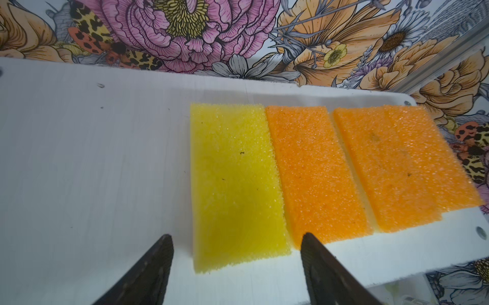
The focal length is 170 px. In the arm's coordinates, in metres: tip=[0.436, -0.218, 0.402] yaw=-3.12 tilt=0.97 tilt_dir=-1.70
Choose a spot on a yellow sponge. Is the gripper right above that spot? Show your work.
Yellow sponge: pixel (240, 231)
Spot straight below the gripper: (231, 245)
Gap right in the picture ~ 0.006 m
Gap up in the picture ~ 0.008 m
Picture right, in the arm's axes = (cos(yaw), sin(yaw)) = (cos(-3.12), sin(-3.12)) = (-1.000, -0.022)
Picture up, in the arm's axes = (-sin(yaw), cos(yaw)) = (0.022, -1.000)
Move = gap right * picture right + gap up * picture up = 0.006 * (-1.000, -0.022) + 0.008 * (0.022, -1.000) = (-0.006, -0.008) m
Goal = tip + move = (0.436, -0.218) + (-0.006, -0.008) = (0.430, -0.226) m
Distance to move = sqrt((-0.006)**2 + (-0.008)**2) = 0.010 m
Lined up (within 0.02 m)? 0.010 < 0.02, so yes
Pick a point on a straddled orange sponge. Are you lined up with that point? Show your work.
Straddled orange sponge: pixel (325, 211)
Spot straight below the gripper: (231, 245)
Gap right in the picture ~ 0.075 m
Gap up in the picture ~ 0.021 m
Picture right, in the arm's axes = (cos(yaw), sin(yaw)) = (cos(-3.12), sin(-3.12)) = (-1.000, -0.022)
Picture up, in the arm's axes = (-sin(yaw), cos(yaw)) = (0.022, -1.000)
Move = gap right * picture right + gap up * picture up = 0.075 * (-1.000, -0.022) + 0.021 * (0.022, -1.000) = (-0.075, -0.023) m
Goal = tip + move = (0.436, -0.218) + (-0.075, -0.023) = (0.361, -0.241) m
Distance to move = sqrt((-0.075)**2 + (-0.023)**2) = 0.078 m
Lined up (within 0.02 m)? 0.078 >= 0.02, so no
